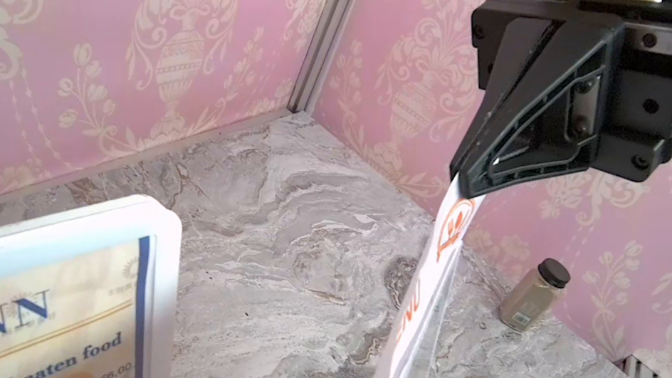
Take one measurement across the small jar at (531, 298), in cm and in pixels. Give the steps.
Actual size ~ 11.3 cm
Endpoints: (507, 325), (562, 265)
Size in the image = sqrt((562 - 507)**2 + (325 - 265)**2) = 81 px
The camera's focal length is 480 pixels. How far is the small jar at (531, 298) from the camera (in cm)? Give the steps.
Distance from the camera = focal length * actual size / size in the image = 480 * 11.3 / 81 = 67.0 cm
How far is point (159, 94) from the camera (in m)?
0.651
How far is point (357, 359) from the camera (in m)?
0.567
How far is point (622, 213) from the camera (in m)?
0.736
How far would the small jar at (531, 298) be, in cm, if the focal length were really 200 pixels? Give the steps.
Distance from the camera = focal length * actual size / size in the image = 200 * 11.3 / 81 = 27.9 cm
